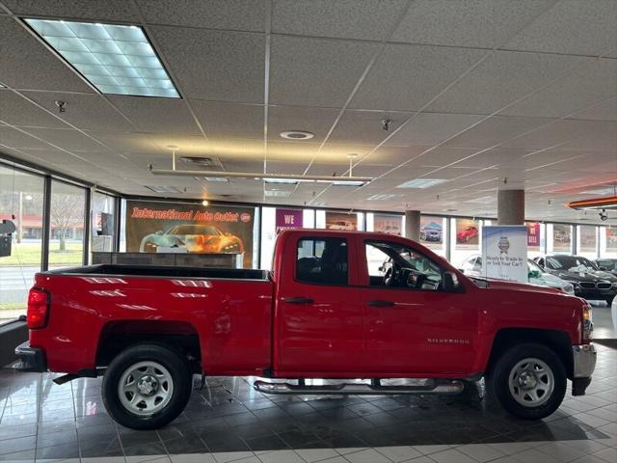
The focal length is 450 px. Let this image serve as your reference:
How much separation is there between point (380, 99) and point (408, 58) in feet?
3.27

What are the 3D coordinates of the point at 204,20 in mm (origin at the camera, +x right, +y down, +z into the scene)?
(-718, -1459, 3092)

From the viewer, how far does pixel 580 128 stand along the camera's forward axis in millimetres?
5547

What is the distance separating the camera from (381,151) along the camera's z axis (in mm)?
7188

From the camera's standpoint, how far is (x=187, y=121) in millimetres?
5609

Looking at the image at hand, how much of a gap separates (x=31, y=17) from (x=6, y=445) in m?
3.28

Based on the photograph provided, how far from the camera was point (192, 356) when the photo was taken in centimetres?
433

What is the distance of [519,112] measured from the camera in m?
4.95

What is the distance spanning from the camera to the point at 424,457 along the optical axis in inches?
139

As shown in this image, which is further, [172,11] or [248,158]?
[248,158]

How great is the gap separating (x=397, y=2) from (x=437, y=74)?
1264 mm

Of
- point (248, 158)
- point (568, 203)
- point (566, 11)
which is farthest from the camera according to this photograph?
point (568, 203)

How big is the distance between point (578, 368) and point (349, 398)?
7.59ft

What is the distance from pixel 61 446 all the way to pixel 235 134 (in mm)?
4195

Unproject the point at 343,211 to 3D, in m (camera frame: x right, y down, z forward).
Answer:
(1.51, -0.85, 19.16)

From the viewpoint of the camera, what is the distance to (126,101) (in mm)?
4922

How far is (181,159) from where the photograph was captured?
8203 mm

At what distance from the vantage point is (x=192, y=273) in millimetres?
5473

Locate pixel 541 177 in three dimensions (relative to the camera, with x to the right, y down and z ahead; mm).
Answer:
(4836, -1131, 9273)

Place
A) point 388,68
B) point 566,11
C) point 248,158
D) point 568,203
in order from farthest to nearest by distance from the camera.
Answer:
point 568,203 → point 248,158 → point 388,68 → point 566,11

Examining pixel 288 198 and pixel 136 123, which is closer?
pixel 136 123

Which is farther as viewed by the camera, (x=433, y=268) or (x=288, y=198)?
(x=288, y=198)

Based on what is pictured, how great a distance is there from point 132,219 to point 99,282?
12.2 m
